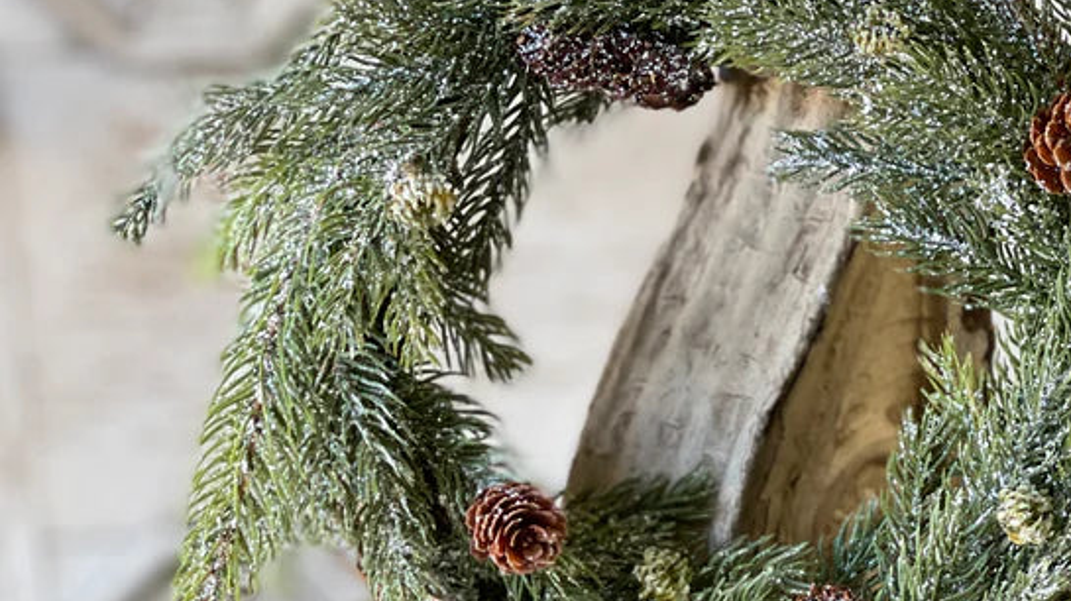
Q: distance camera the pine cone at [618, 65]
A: 33.7 inches
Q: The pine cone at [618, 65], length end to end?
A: 2.3 inches
